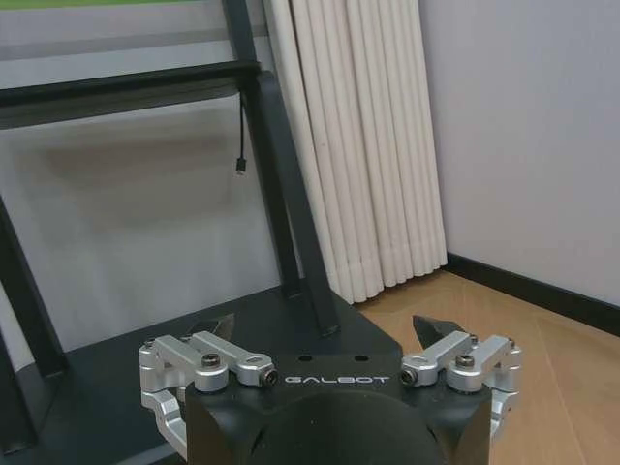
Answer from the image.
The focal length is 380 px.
Operator: i need the depth for the point at (151,176)
(A) 1.364 meters
(B) 0.564 meters
(C) 0.877 meters
Robot: C
Operator: How far into the scene is the point at (546,236), counting from the camera?
(A) 0.505 meters
(B) 0.809 meters
(C) 2.079 meters
(D) 1.297 meters
Robot: B
Operator: I want to know how far the point at (45,77) is from the point at (40,254).
(A) 0.169 meters
(B) 0.368 meters
Robot: B
Operator: The point at (160,197) is it farther from camera than the point at (561,414)?
(A) No
(B) Yes
Robot: B
